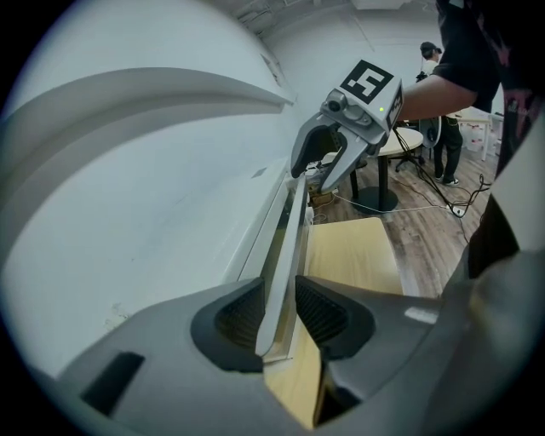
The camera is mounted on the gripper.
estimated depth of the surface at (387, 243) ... 29.3 centimetres
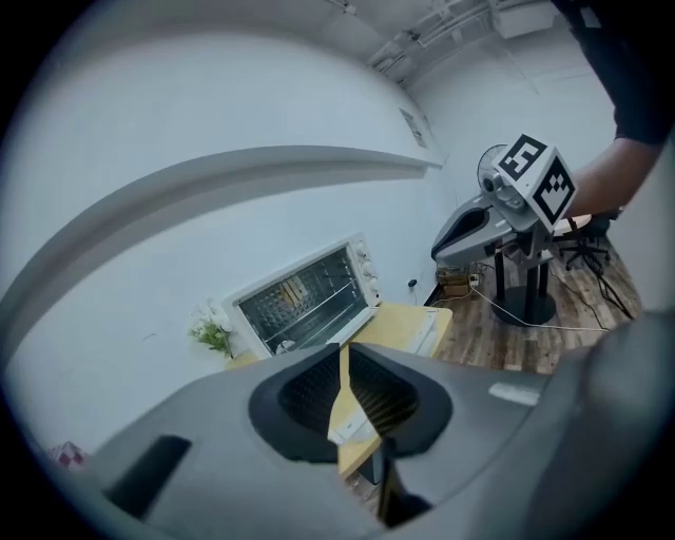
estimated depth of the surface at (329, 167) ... 91.1 centimetres
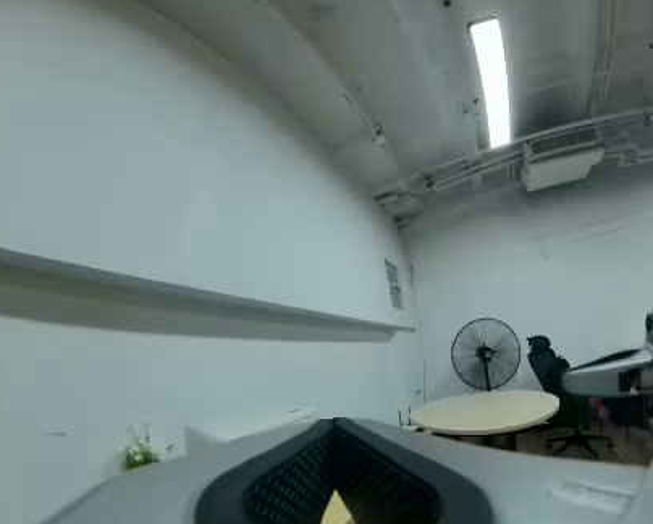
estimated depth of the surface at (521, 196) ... 267.3 centimetres
